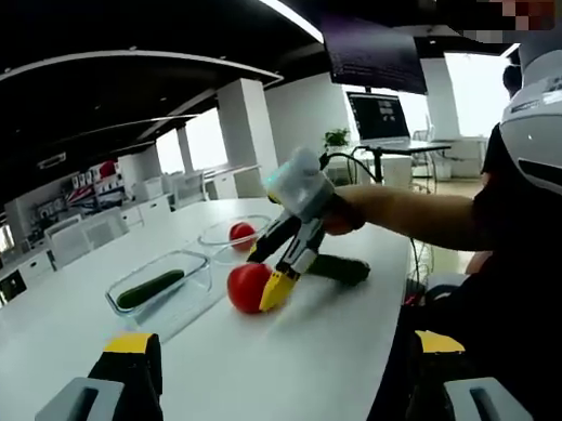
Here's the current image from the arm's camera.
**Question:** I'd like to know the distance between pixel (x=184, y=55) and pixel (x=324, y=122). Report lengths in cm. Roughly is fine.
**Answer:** 310 cm.

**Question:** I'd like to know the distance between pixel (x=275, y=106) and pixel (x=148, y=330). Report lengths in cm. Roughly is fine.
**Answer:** 541 cm.

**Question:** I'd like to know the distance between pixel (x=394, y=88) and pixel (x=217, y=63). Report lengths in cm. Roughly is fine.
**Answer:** 331 cm.

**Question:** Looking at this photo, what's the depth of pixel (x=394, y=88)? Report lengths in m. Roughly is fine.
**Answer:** 0.81 m.

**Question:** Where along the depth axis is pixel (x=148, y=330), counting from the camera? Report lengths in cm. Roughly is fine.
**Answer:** 29 cm.

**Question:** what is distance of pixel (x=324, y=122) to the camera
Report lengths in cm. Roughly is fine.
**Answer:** 459 cm.

